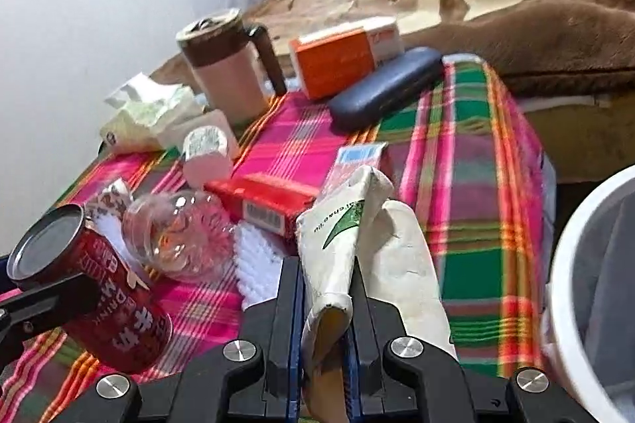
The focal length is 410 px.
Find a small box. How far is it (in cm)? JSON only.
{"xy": [331, 60], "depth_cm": 46.5}
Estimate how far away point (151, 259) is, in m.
0.263
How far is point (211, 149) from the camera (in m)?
0.384
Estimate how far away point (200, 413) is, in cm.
6.0
